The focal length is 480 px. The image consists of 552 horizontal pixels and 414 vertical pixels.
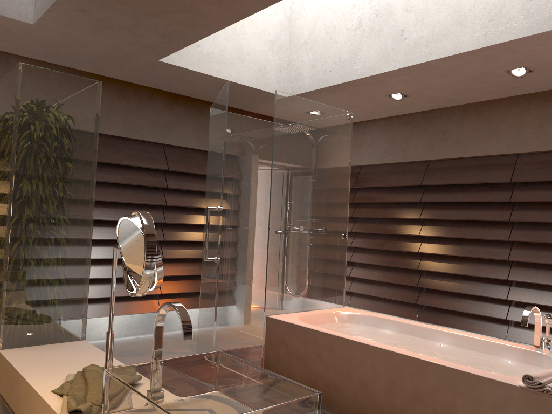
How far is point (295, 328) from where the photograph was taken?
3313mm

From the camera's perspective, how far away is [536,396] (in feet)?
6.97

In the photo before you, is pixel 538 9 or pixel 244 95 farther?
pixel 244 95

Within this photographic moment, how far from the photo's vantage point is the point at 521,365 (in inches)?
112

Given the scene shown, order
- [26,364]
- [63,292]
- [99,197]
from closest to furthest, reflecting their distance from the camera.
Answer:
[26,364], [63,292], [99,197]

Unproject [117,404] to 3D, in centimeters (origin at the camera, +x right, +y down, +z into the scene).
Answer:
(-36, 45, 108)

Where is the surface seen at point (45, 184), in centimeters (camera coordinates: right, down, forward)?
(-100, -10, 208)

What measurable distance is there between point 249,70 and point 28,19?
1952mm

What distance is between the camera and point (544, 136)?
449cm

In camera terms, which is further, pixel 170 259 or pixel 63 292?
pixel 170 259

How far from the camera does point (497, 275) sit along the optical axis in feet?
15.4

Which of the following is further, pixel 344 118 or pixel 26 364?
pixel 344 118

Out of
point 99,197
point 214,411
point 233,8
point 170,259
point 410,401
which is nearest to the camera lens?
point 214,411

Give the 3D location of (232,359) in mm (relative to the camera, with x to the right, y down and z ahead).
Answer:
(-121, 421, 1320)

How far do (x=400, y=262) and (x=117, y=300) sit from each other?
314 cm

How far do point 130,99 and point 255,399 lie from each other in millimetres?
4288

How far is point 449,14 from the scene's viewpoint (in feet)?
11.7

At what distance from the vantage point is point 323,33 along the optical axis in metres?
4.58

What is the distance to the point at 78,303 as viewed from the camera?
2171 millimetres

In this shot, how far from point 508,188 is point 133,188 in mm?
3775

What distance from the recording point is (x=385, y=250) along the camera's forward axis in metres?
5.80

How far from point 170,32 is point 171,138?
1.96 m

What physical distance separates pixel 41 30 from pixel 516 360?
3.92 metres
